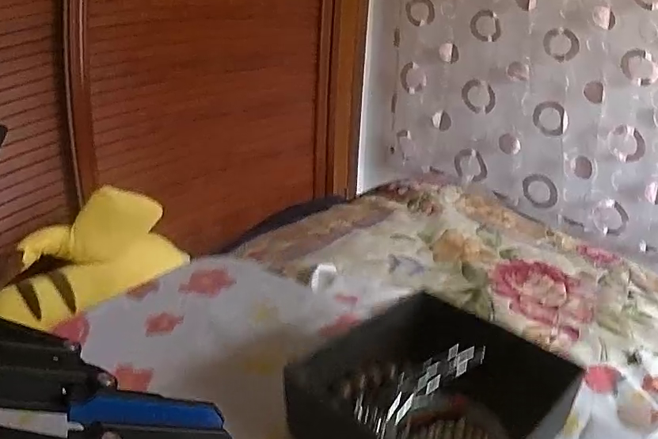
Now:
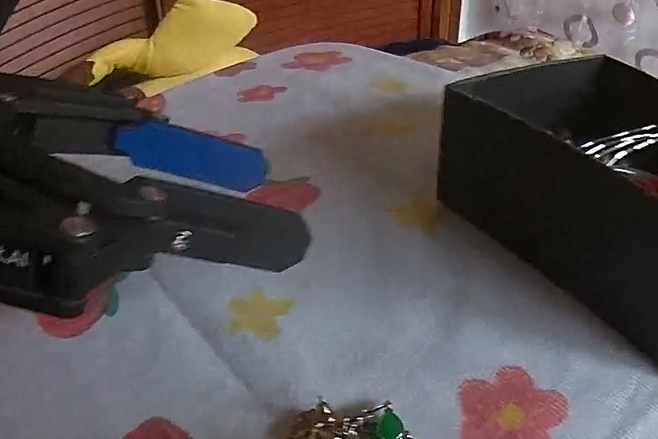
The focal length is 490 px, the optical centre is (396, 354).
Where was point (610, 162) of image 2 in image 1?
[414, 397]
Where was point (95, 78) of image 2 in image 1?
[26, 265]
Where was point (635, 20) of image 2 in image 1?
[520, 148]
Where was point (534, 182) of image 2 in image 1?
out of view
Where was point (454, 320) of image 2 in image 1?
out of view
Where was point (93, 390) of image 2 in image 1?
out of view
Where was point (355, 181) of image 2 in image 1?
[232, 423]
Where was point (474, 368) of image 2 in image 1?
out of view
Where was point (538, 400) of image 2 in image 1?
out of view
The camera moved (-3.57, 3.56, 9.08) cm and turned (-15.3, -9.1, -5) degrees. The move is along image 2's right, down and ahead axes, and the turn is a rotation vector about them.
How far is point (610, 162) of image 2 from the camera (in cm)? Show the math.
Match in image 1: (414, 397)
Lens distortion: too large to triangulate
Depth by eye ≈ 18.4 cm
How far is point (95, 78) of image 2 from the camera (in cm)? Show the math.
Match in image 1: (26, 265)
Lens distortion: too large to triangulate
Depth by eye ≈ 45.2 cm
